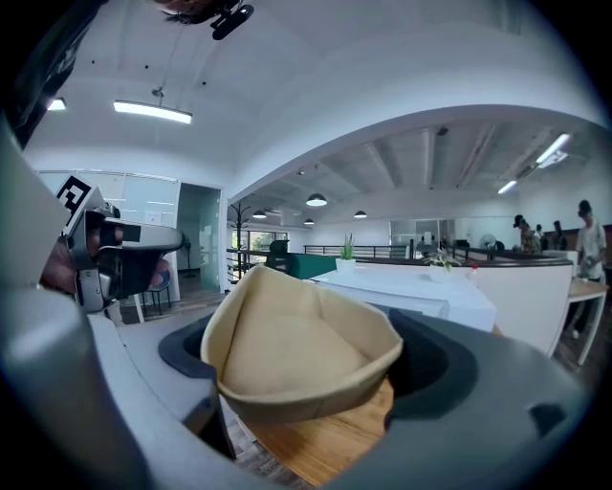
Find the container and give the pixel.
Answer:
[301,345]

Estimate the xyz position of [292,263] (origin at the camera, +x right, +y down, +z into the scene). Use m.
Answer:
(-0.178, 0.220, 1.548)

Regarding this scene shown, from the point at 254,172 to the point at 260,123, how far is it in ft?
3.514

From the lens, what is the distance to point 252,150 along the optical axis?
7.786 feet

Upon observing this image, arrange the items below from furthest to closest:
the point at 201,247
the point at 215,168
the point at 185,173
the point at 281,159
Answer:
the point at 201,247
the point at 215,168
the point at 185,173
the point at 281,159

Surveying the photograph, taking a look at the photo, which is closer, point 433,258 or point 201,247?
point 433,258

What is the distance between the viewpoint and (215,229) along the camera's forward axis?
112.44 inches

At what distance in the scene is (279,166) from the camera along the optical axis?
1778 mm

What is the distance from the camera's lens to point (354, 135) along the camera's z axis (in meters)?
1.149

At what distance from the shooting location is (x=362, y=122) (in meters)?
1.035

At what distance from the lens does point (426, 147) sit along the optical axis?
8.694 ft

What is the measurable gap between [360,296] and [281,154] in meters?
2.029

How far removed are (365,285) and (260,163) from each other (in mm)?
2479

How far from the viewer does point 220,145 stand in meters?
2.659

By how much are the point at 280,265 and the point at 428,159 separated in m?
4.632

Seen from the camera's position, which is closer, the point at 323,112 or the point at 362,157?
the point at 323,112

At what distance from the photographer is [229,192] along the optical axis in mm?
2951

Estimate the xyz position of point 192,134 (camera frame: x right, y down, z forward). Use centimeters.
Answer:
(-247.2, -232.5, 214.4)
